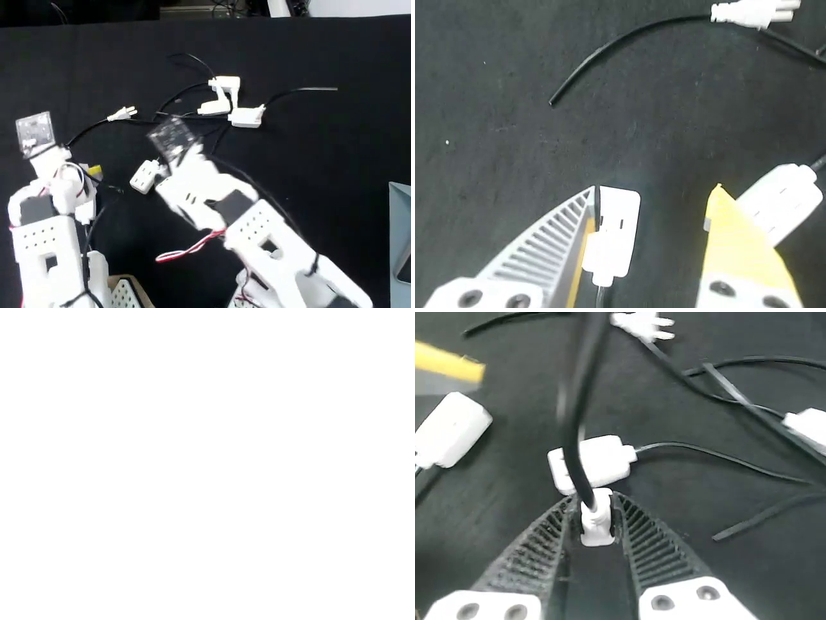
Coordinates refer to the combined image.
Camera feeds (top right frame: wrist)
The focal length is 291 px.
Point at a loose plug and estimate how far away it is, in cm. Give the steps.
Pixel: (755, 11)
Edge pixels: (711, 15), (793, 15)
Size in the image = 793 - 711 = 82 px
Real size ≈ 5.3 cm
Distance = focal length * real size / size in the image = 291 * 5.3 / 82 = 18.8 cm
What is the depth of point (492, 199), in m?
0.188
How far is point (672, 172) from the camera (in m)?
0.192
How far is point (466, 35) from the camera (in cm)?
19.6
